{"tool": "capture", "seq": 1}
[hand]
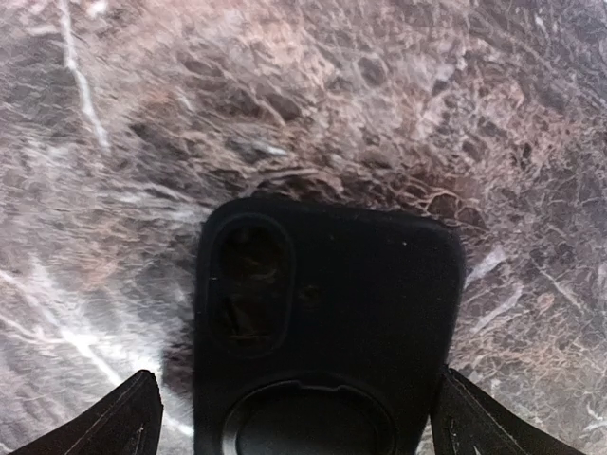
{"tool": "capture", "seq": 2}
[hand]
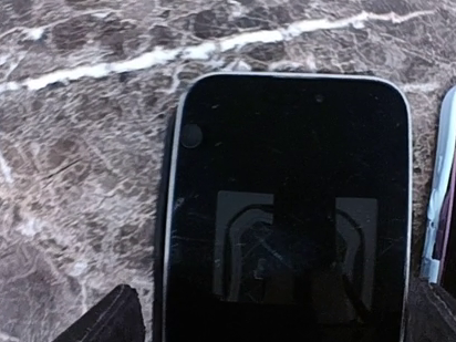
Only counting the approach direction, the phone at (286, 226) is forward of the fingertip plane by 0.8in.
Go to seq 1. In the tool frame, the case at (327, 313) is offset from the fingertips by 0.3in right, 1.2in up and 0.1in forward.
